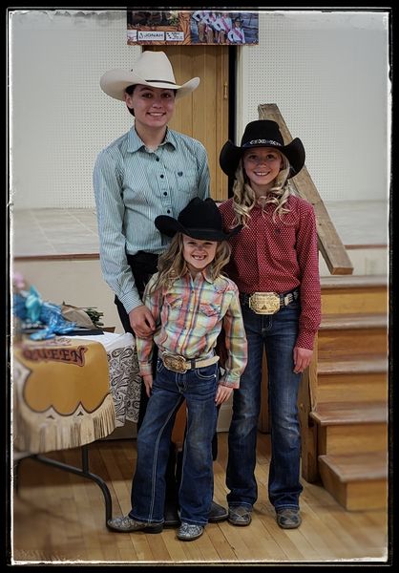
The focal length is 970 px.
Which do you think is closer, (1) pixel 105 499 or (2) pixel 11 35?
(2) pixel 11 35

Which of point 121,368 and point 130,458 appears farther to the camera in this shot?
point 130,458

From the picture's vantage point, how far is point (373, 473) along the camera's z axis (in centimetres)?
243

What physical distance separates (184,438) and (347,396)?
1.65 ft

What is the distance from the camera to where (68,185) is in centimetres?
306

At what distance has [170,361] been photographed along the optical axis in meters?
2.64

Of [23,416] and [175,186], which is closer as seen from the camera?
[23,416]

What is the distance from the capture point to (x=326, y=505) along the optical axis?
2852 mm

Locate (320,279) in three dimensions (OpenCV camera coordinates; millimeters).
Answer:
(374, -22, 2990)

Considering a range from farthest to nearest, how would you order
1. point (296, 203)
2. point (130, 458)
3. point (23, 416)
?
point (130, 458), point (296, 203), point (23, 416)

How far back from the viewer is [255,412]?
2.82 metres

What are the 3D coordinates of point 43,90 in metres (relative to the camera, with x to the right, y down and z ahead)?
(-0.39, -0.49, 2.41)

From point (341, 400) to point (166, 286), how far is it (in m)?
0.71

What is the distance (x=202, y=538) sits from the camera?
2738 mm

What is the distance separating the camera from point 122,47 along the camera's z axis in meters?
3.08

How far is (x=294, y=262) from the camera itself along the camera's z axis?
2705 mm

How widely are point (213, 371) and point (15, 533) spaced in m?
0.69

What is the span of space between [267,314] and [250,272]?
0.13 m

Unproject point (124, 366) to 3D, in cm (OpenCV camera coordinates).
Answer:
(-22, 23, 280)

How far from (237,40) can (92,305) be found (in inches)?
48.5

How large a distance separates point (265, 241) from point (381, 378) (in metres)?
0.52

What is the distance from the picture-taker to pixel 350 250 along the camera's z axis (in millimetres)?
2887

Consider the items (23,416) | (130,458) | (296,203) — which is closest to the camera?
(23,416)
